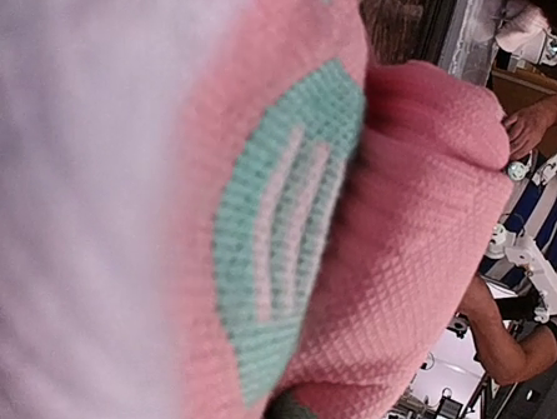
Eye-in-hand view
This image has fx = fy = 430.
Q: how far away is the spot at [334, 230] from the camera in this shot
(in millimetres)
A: Depth: 69 millimeters.
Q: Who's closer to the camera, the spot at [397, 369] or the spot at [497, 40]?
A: The spot at [397, 369], I think.
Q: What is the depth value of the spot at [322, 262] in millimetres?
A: Roughly 69 millimeters from the viewpoint.
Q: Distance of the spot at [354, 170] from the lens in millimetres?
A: It's about 68 millimeters away.
